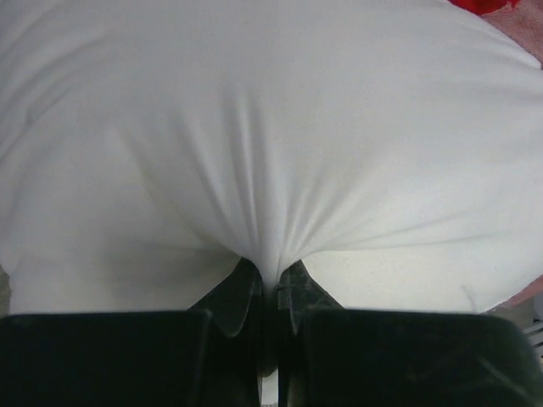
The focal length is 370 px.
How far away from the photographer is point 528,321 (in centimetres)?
74.0

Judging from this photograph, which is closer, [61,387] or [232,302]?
[61,387]

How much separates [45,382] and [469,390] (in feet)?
0.115

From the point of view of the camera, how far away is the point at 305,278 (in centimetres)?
9.9

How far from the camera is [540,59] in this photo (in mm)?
256

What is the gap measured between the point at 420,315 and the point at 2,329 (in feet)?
0.126

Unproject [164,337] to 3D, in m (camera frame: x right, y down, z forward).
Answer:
(-0.010, 0.012, 0.032)

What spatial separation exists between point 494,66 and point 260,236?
200 millimetres

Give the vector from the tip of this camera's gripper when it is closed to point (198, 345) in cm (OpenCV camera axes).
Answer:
(-0.6, -0.6, -11.6)

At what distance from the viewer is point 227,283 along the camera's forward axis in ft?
0.314

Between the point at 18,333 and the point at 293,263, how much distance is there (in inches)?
3.39

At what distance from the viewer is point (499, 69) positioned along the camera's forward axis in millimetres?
227

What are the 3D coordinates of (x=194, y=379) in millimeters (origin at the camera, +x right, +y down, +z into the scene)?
(-7, 16, 33)

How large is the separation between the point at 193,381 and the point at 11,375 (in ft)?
0.049

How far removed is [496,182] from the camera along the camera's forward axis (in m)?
0.205

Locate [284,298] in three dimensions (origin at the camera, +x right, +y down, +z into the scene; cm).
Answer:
(0.3, 2.2, 8.5)

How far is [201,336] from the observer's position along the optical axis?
0.114ft

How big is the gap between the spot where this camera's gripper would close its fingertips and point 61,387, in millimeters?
121

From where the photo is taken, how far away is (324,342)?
0.106ft

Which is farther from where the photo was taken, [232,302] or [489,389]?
[232,302]

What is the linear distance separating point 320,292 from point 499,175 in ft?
0.559

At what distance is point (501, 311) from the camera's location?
680mm
